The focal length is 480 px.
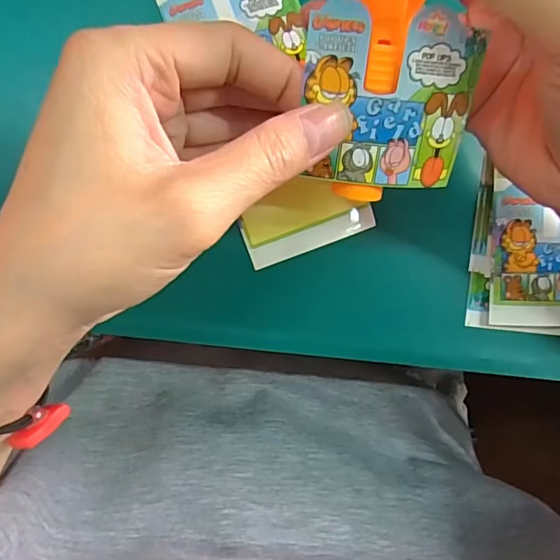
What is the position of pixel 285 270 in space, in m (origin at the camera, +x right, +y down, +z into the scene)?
(0.003, -0.005, 0.237)

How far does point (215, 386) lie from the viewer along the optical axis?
1.107 feet

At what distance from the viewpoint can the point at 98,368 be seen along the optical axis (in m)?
0.328

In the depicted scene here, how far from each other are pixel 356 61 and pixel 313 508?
0.786 feet

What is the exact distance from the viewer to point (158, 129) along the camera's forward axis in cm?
14.4

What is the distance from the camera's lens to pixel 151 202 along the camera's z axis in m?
0.128

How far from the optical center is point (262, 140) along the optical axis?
0.144 metres

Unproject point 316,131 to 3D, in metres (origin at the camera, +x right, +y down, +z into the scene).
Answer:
(0.012, -0.047, 0.155)

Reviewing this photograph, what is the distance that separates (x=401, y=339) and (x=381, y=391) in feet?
0.370

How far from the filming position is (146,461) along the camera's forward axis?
286 mm

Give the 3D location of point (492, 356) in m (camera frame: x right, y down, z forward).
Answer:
(0.109, 0.039, 0.246)

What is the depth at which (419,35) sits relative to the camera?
15.3cm

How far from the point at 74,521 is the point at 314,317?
0.548ft

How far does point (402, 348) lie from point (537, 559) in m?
0.140

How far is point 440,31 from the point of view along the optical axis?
0.154m

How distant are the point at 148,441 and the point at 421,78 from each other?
251mm

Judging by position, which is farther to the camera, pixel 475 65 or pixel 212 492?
pixel 212 492

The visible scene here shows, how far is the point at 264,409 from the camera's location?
1.065 ft

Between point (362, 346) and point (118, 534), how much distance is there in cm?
16.3

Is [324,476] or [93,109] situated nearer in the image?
[93,109]

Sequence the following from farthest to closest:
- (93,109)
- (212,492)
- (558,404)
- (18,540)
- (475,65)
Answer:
1. (558,404)
2. (212,492)
3. (18,540)
4. (475,65)
5. (93,109)

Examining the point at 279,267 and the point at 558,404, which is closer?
the point at 279,267

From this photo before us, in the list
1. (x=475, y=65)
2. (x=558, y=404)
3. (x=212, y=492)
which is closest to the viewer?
(x=475, y=65)
